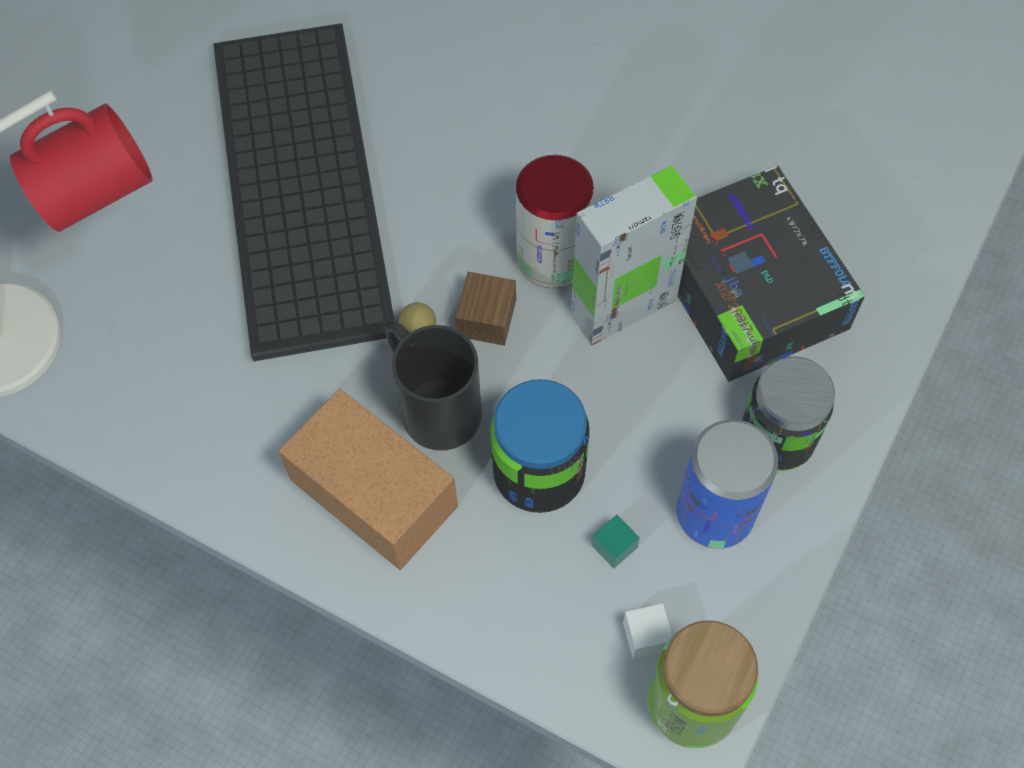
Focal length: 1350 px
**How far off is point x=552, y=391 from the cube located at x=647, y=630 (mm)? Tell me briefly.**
Straight line: 202 millimeters.

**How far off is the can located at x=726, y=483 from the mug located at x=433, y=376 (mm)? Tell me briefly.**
Straight line: 295 millimeters.

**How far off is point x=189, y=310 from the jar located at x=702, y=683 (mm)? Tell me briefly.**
Straight line: 579 millimeters.

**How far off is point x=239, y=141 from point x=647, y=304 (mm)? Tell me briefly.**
Straight line: 423 millimeters.

